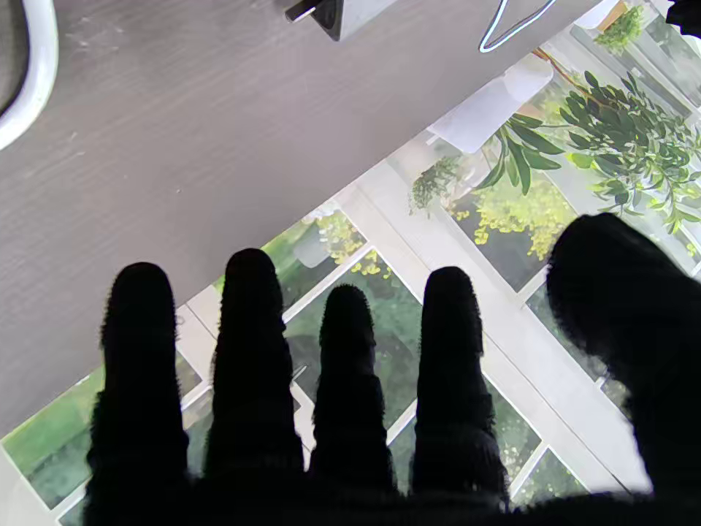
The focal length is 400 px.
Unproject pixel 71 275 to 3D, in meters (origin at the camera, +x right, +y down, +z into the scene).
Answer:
(-0.171, 0.007, 0.229)

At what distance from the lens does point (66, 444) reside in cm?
41.6

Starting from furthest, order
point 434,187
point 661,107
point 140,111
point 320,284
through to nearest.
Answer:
point 661,107
point 434,187
point 320,284
point 140,111

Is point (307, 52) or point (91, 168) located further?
point (307, 52)

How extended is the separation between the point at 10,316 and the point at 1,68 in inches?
6.75

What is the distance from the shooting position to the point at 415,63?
36.4 cm

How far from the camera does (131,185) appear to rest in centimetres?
20.2

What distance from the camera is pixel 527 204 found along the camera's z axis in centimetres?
67.7

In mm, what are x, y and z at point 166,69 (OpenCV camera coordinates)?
(-76, -80, 157)

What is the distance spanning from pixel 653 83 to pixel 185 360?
0.99 metres

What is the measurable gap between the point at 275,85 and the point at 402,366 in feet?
1.41

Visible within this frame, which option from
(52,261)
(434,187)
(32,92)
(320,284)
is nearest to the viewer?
(32,92)

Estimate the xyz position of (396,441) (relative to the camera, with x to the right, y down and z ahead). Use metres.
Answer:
(0.060, 0.237, 0.540)

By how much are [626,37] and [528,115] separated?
336 mm

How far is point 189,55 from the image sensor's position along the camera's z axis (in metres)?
0.16

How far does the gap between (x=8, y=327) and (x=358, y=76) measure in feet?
0.95

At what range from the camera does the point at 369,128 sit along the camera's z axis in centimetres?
42.7

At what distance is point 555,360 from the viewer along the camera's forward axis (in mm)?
639

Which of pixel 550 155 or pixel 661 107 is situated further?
pixel 661 107

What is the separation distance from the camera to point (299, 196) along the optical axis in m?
0.45

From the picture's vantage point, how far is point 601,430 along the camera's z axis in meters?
0.64

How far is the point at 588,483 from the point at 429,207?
470 millimetres

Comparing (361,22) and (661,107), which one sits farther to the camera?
(661,107)
